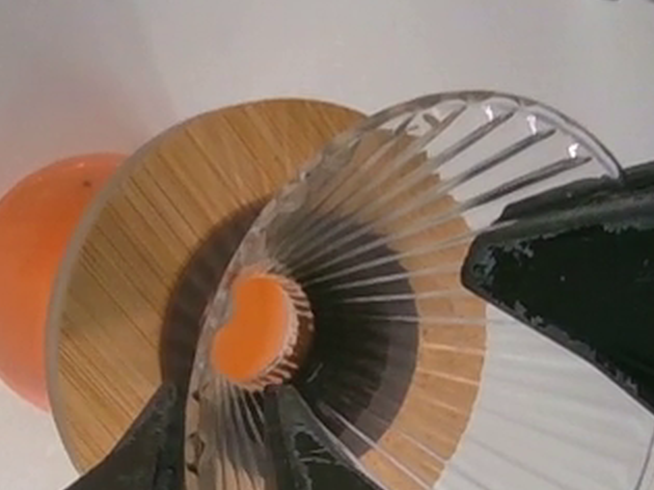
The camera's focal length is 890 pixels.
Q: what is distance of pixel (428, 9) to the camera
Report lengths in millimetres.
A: 371 mm
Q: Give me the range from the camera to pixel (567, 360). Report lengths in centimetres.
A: 17.4 cm
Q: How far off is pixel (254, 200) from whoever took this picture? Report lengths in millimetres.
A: 176 mm
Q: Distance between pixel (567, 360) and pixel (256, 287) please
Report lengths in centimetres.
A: 6.2 cm
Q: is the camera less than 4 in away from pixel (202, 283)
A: nope
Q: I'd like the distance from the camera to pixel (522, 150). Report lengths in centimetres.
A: 16.3 cm
